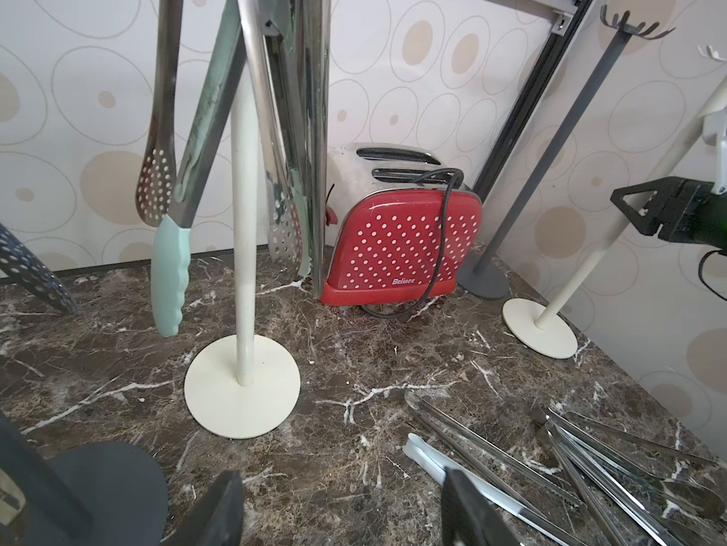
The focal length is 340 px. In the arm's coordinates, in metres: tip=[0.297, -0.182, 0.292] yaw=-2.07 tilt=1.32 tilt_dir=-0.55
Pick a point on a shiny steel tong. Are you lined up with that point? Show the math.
Shiny steel tong: at (273, 31)
Spot straight below the gripper: below the image
Error right in the image ≈ -0.052 m
Error up in the image ≈ 0.174 m
Image right, in the arm's axes = (cos(yaw), sin(yaw)) = (cos(-2.07), sin(-2.07)) = (-0.479, -0.878)
Image up, in the arm's axes = (-sin(yaw), cos(yaw)) = (0.878, -0.479)
Move = error right · image right + error up · image up = -0.052 · (-0.479, -0.878) + 0.174 · (0.878, -0.479) = (0.178, -0.038) m
Goal = tip + move = (0.297, -0.182) + (0.178, -0.038) = (0.475, -0.220) m
Length of the move = √(0.178² + (-0.038)²) = 0.182 m
Lined up (within 0.02 m)? 0.182 ≥ 0.02, so no
